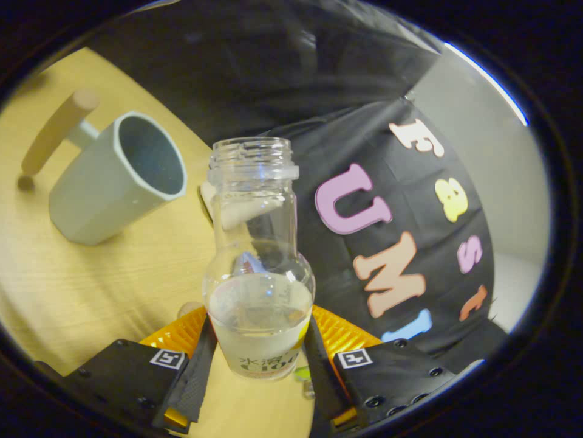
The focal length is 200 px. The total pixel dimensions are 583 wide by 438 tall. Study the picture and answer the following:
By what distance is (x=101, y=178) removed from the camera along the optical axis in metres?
0.078

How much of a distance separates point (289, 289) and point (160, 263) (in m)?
0.232

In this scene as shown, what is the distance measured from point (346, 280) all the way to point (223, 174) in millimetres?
846

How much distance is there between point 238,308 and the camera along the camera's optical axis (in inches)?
3.35

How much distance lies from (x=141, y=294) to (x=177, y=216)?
19.9 cm

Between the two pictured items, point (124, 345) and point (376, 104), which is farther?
point (376, 104)

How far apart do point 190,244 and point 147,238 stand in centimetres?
11.6

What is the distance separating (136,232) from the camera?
0.210 meters

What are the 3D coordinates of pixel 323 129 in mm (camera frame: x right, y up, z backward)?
(204, 606, -1064)

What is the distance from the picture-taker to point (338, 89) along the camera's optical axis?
0.929 meters

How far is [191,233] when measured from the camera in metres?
0.358

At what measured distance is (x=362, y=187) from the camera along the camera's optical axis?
3.103ft

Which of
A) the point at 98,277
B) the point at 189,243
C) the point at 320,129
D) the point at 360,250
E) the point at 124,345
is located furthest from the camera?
the point at 320,129

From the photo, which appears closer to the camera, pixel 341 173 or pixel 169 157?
pixel 169 157

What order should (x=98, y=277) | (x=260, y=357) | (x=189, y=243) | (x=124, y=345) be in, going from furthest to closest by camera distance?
(x=189, y=243) > (x=98, y=277) > (x=260, y=357) > (x=124, y=345)

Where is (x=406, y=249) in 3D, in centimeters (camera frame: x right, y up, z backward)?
(55.9, -15.8, -83.4)

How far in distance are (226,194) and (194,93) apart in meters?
0.868

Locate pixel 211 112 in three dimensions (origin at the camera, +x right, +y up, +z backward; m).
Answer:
(-0.358, 0.591, -0.771)

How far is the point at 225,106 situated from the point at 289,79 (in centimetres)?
35.6

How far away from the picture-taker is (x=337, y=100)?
1.041m

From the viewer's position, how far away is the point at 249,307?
8.5cm

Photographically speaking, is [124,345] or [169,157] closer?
[124,345]

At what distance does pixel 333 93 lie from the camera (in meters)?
0.967
